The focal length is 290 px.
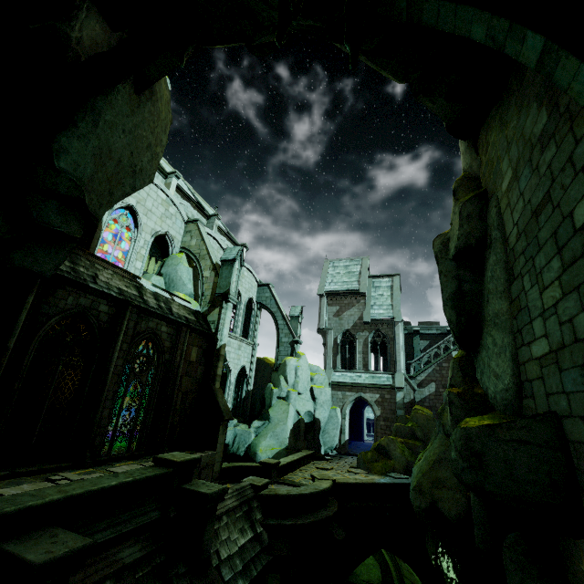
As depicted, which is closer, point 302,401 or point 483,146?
point 483,146

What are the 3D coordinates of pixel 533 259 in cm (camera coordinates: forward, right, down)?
(700, 578, -78)

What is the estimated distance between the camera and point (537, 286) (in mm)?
6828

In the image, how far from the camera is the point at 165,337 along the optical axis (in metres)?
13.4

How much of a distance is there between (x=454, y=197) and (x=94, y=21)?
1257 cm

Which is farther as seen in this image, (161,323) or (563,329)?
(161,323)

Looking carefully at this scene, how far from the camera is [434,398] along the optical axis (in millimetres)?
27031

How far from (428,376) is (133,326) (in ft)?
85.6

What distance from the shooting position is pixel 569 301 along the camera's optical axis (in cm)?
555

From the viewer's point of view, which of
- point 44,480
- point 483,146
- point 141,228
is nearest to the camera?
point 44,480

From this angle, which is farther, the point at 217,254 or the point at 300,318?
the point at 300,318

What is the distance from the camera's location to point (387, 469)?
19562mm

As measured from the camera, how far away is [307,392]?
25359 mm

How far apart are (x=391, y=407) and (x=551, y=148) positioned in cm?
2511

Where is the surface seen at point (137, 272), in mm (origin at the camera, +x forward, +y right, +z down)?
(16797, -8897, -1129)

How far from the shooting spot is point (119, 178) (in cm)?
880

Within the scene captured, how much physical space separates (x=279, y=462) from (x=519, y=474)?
12627 mm

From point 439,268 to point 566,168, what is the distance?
6794mm

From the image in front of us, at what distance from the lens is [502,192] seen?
8.84 meters

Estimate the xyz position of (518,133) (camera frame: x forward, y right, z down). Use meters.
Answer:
(7.46, 5.80, -4.05)

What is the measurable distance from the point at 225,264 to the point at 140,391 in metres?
8.55

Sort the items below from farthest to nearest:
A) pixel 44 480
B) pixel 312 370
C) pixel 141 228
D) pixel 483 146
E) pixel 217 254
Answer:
pixel 312 370
pixel 217 254
pixel 141 228
pixel 483 146
pixel 44 480

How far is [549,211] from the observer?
6.12 meters
